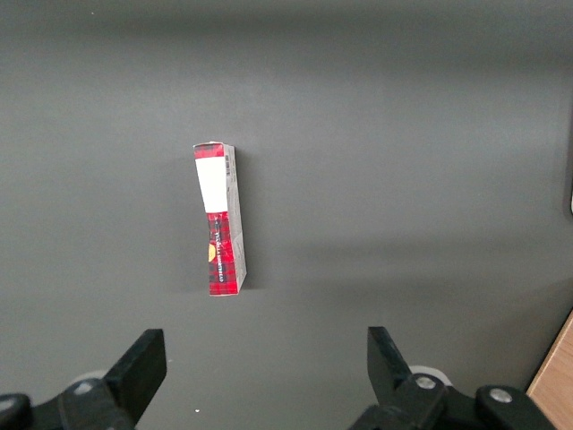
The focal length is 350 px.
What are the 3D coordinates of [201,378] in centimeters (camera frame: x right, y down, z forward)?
(-14.9, 27.1, 59.1)

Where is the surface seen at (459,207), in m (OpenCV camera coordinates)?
(0.263, -0.019, 0.532)

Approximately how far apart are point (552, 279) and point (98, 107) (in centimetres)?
75.1

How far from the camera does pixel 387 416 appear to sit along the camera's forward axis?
0.081 m

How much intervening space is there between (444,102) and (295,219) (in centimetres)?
27.8

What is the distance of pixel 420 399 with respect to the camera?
0.089m

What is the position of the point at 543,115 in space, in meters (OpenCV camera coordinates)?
(0.375, -0.154, 0.508)

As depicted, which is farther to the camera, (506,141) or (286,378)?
(286,378)

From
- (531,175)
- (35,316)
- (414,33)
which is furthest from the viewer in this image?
(35,316)

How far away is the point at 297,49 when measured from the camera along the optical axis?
49.1 cm

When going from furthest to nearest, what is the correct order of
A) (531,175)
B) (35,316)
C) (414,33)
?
(35,316), (531,175), (414,33)

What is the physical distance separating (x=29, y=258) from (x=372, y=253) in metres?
0.544

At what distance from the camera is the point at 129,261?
54.8 centimetres

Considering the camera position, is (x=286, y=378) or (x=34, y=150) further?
(x=286, y=378)

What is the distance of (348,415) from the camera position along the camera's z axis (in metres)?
0.634

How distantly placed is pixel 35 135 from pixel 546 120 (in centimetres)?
75.7

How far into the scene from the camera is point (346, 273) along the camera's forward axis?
554mm

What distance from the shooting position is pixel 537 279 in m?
0.555

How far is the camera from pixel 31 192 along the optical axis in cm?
52.7

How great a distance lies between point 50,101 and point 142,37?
16.6cm

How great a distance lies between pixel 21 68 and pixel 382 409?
0.634 metres

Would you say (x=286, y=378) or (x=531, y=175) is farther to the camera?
(x=286, y=378)

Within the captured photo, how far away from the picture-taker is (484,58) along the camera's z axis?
1.615 ft
